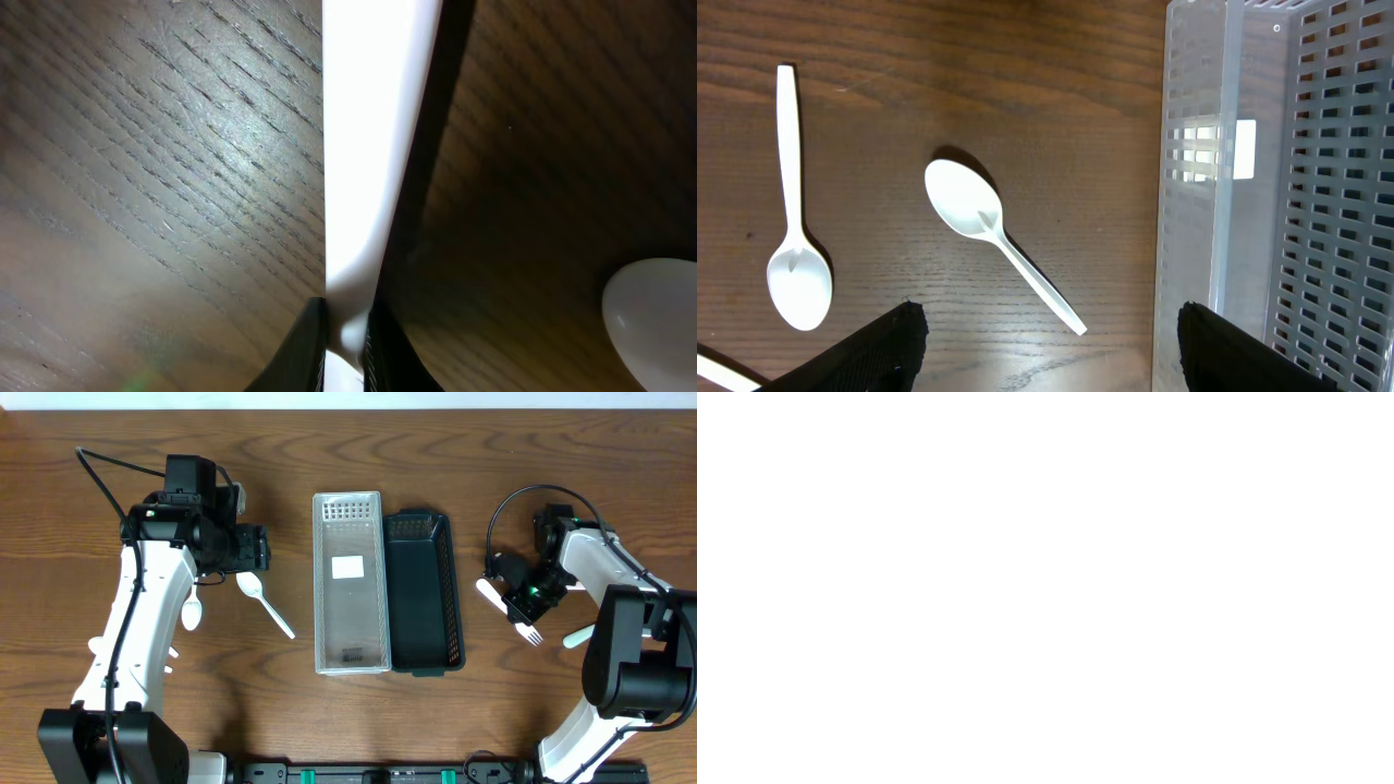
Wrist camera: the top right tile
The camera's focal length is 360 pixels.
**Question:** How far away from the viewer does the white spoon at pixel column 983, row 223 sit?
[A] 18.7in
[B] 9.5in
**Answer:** [B] 9.5in

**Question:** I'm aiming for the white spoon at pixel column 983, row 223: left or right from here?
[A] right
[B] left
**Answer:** [B] left

